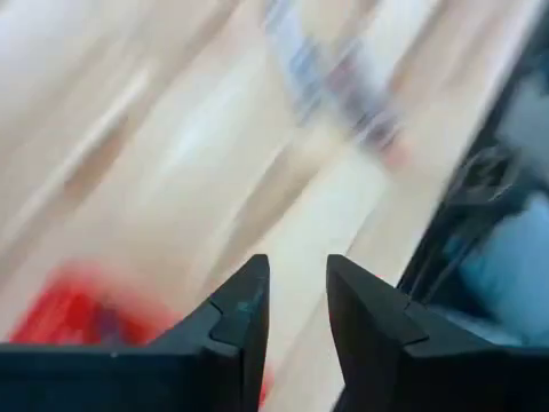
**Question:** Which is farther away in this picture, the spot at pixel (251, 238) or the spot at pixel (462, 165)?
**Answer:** The spot at pixel (462, 165).

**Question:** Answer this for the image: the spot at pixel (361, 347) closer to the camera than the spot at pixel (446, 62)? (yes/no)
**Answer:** Yes.

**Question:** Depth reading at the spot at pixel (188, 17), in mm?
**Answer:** 247 mm.

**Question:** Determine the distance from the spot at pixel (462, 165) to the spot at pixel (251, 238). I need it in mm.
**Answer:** 201 mm.

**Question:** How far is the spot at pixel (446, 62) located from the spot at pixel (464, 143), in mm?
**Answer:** 74 mm.

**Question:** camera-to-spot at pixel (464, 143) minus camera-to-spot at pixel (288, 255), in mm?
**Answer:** 71 mm.

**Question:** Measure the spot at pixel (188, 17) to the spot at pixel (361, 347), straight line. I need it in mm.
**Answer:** 242 mm.

